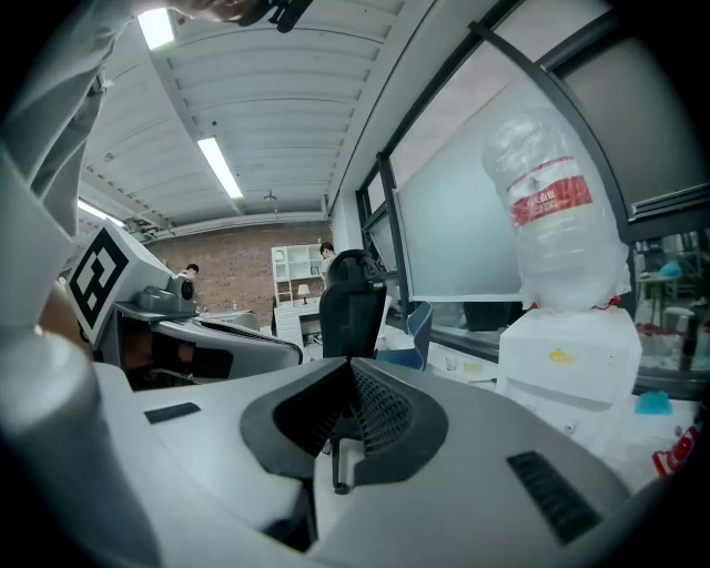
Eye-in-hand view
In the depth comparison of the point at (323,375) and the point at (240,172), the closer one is the point at (323,375).
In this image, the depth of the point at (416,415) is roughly 0.048 m.
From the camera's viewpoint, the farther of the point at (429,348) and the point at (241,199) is the point at (241,199).
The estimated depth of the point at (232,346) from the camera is 0.090 m.
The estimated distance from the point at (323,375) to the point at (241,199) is 3.663 m.
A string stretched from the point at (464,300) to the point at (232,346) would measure 1.419 m.
